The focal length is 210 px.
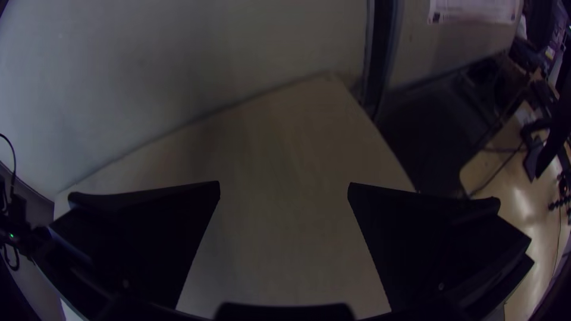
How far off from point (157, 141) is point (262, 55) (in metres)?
0.331

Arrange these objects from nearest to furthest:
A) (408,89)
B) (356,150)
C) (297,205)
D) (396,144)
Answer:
(297,205) → (356,150) → (408,89) → (396,144)

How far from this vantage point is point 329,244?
266 mm

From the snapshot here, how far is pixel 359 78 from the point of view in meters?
0.531

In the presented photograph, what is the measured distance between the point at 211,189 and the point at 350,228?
249mm

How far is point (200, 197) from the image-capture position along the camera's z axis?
8.6 centimetres

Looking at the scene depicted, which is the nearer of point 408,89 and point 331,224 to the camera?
point 331,224

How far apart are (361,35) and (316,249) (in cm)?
45.5

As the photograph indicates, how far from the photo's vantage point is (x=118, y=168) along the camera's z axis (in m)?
0.420

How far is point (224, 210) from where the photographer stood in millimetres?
324

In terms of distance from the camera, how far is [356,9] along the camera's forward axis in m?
0.361

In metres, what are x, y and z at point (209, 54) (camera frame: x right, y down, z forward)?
(-0.145, -0.157, 0.355)

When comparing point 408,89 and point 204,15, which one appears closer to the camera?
point 204,15

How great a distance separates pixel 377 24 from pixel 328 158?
34.0 centimetres

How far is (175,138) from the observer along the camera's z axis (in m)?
0.436

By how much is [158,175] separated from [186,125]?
142 millimetres

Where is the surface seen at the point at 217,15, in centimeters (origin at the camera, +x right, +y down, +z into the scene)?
(-11.8, -21.1, 30.2)

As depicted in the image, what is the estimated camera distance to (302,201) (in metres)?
0.312

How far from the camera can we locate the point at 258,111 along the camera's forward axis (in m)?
0.434

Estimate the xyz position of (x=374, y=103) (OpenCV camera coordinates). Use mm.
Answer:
(301, -109, 634)

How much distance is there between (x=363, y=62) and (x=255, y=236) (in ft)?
1.564

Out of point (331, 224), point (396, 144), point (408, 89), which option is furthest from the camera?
point (396, 144)
